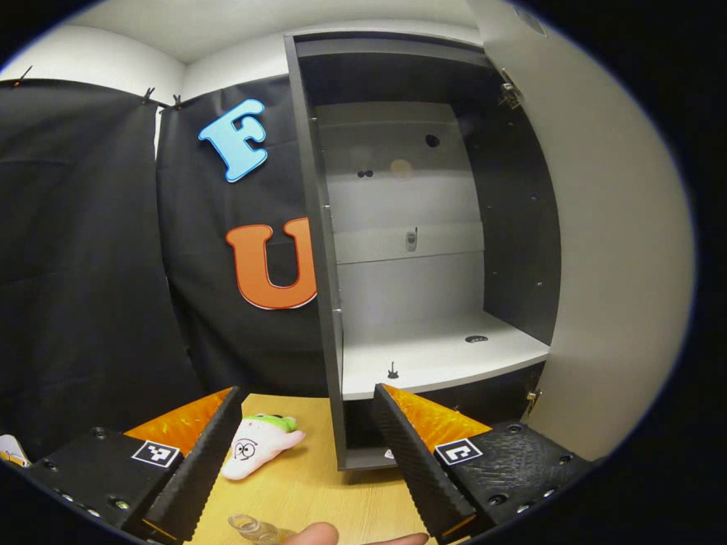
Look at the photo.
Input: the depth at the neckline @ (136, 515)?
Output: I can't see the neckline here.
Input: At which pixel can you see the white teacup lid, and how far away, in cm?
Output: This photo doesn't show any white teacup lid.
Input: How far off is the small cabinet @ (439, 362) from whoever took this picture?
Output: 36.4 cm
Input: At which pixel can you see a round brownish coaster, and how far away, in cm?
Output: No round brownish coaster in view, so I can't say.
